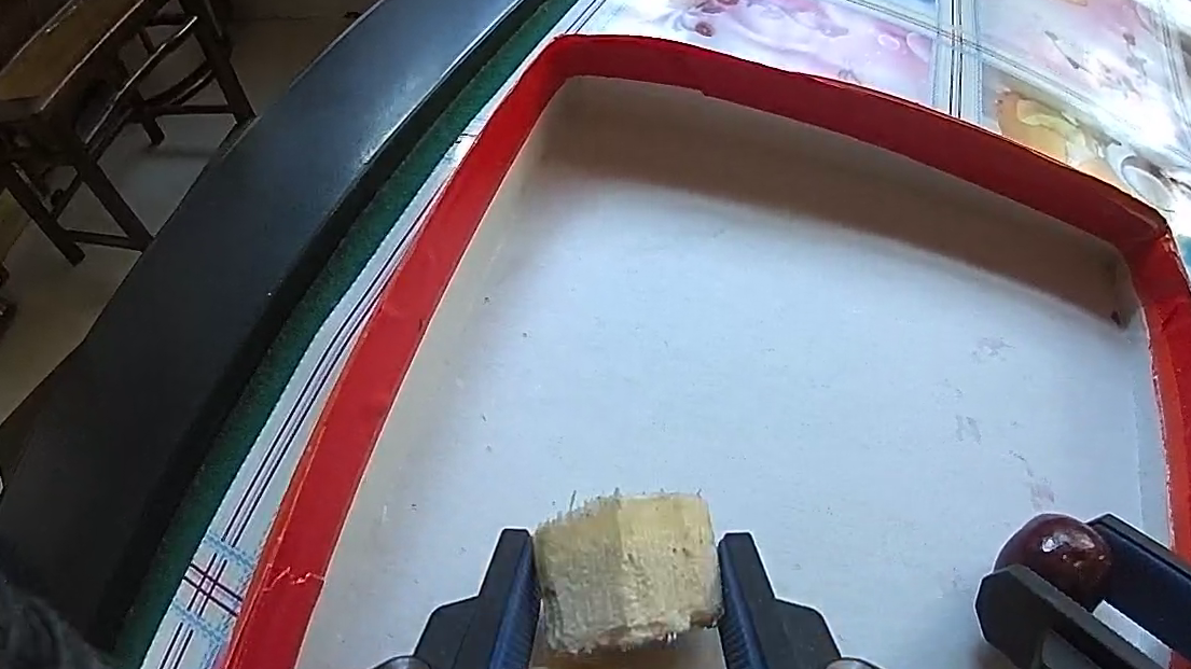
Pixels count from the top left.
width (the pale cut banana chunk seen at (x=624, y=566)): 30mm
